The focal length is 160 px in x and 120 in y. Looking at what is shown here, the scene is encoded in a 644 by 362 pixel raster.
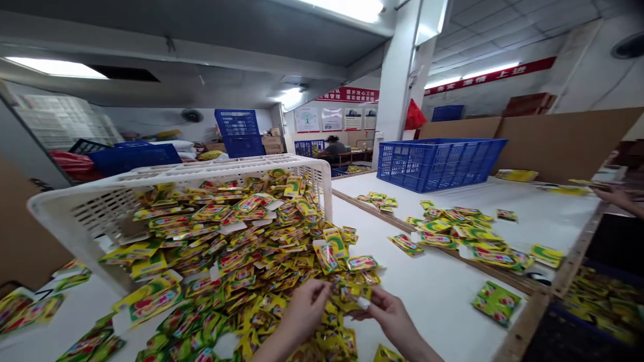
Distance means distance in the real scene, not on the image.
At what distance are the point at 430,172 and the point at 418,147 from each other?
23.1cm

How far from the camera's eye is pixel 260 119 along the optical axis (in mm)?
5315

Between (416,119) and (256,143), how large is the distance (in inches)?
81.65

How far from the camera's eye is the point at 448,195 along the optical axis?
1.07 metres

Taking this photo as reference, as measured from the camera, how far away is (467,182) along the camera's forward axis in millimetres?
1315

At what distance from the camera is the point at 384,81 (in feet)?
5.52

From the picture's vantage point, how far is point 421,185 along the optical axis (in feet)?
3.74

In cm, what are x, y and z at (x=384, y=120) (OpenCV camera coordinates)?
(71.8, -92.9, 190.3)

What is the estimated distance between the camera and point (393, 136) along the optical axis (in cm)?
190.3

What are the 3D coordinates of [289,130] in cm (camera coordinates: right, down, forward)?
(-102.9, -211.5, 499.7)

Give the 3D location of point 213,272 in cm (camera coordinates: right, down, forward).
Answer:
(-33.2, 37.0, 47.6)

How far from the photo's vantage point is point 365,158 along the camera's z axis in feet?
15.40

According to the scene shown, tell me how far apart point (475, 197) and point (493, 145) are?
0.57 m

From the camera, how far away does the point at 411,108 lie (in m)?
1.73

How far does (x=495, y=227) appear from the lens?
76.4 cm
